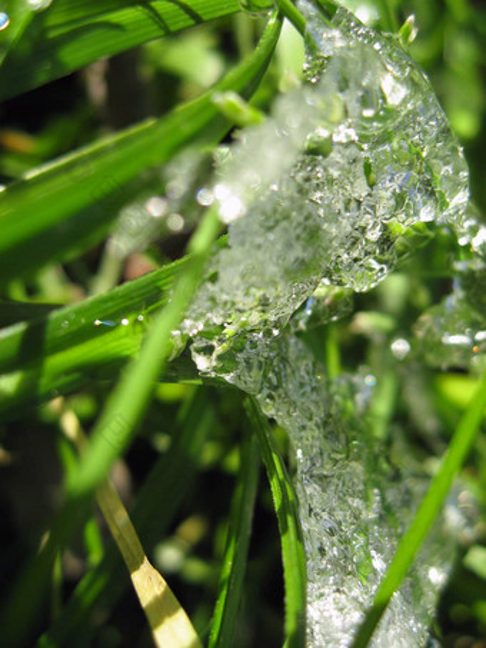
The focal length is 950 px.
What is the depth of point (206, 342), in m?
0.154
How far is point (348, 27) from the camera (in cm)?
16.3
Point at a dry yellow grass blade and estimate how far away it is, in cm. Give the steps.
Location: (137, 560)
Edges: (57, 402), (180, 645)
Size in the image = √((180 − 57)² + (645 − 402)²) = 272 px
Actual size ≈ 4.5 cm
Depth = focal length × actual size ÷ size in the image = 950 × 4.5 ÷ 272 = 15.7 cm
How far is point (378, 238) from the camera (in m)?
0.161
